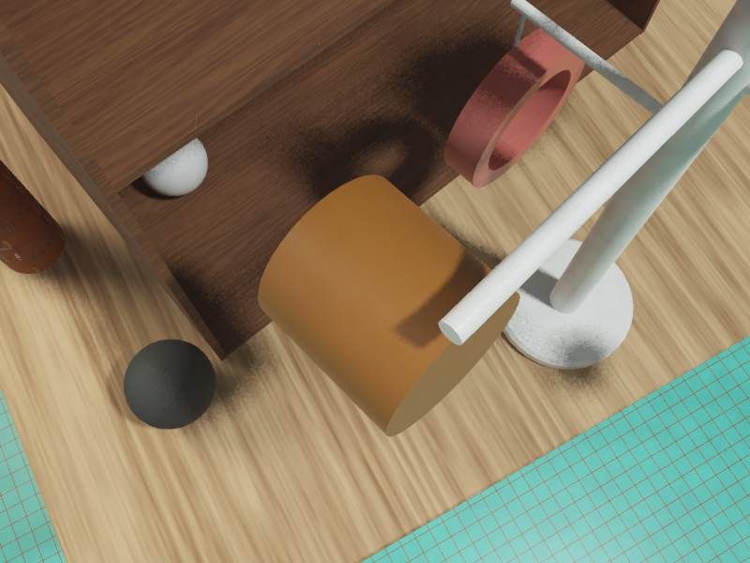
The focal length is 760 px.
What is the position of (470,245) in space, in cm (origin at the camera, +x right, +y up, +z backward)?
(8.1, 3.1, -64.6)

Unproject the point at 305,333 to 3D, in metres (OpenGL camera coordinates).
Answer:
(-0.028, -0.021, -0.310)

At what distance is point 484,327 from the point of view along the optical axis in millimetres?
308

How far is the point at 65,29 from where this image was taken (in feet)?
1.221

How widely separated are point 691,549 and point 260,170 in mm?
1031

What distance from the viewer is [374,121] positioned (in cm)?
68.2

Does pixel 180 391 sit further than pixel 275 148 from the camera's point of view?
No

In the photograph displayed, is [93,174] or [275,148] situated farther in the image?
[275,148]

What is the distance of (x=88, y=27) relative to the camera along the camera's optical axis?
373mm

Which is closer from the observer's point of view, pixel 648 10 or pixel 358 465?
pixel 358 465

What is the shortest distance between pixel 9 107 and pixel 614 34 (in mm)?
563

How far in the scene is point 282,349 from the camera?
0.613 meters

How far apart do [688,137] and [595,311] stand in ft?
0.869

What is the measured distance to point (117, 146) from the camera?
0.349 m

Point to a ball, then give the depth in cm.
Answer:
[170,384], 53.7 cm

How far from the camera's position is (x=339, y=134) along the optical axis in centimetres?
67.7

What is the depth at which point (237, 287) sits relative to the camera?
626 millimetres

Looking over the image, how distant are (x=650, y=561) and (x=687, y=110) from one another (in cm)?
115.6
